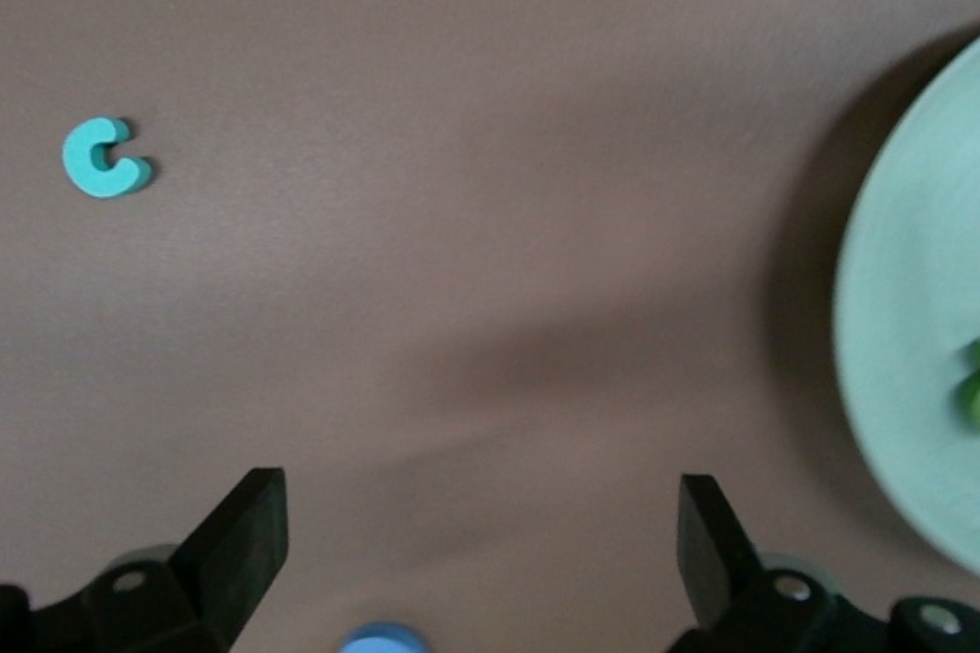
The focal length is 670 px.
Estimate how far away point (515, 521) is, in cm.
23.8
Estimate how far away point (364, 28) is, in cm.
21.5
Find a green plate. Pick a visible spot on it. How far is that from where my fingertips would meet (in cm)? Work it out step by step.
Where the fingertips would meet: at (483, 506), depth ~ 16.4 cm
Green plate: at (958, 236), depth ~ 22.1 cm
Ahead = object depth - fingertip depth = 22.1 - 16.4 = 5.7 cm
Right of the fingertips ~ 15.5 cm
Down from the fingertips ~ -6.8 cm
Total distance = sqrt(ahead**2 + right**2 + down**2) = sqrt(5.7**2 + 15.5**2 + (-6.8)**2) = 17.9 cm
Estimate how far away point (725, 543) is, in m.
0.120
